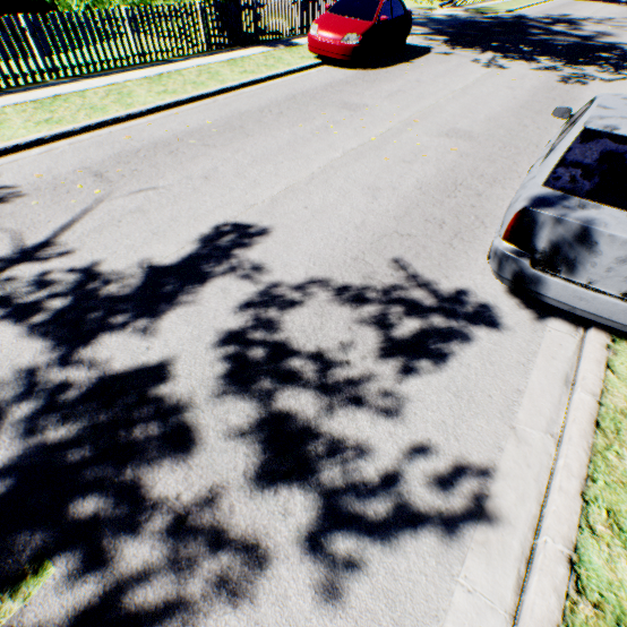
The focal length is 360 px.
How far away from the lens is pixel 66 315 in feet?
12.2

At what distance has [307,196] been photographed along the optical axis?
5.51 metres

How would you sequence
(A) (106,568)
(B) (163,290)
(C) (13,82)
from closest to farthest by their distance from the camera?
(A) (106,568)
(B) (163,290)
(C) (13,82)

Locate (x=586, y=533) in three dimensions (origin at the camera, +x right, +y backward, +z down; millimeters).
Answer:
(1757, -2217, 1413)

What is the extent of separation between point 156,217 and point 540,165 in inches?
185

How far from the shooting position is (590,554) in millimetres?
2140

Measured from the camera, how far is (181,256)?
442 centimetres

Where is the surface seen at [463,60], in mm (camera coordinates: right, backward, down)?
(5381, -12738, -9028)

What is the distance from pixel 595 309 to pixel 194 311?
382 cm

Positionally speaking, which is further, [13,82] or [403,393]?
[13,82]

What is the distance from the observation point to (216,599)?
2.12m

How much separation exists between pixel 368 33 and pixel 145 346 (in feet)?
39.3

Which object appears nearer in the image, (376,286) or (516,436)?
(516,436)

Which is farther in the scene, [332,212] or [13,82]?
[13,82]

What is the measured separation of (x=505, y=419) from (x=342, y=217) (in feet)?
10.9

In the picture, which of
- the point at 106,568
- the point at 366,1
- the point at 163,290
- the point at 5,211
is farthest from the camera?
the point at 366,1

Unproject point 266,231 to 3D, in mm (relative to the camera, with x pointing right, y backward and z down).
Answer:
(-606, -4825, -1080)

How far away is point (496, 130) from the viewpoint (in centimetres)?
773

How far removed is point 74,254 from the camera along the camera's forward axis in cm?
444

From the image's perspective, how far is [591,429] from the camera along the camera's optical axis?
8.92 ft

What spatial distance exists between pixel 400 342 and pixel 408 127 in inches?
243

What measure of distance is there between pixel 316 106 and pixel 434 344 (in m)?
7.35

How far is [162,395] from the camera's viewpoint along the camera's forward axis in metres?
3.08
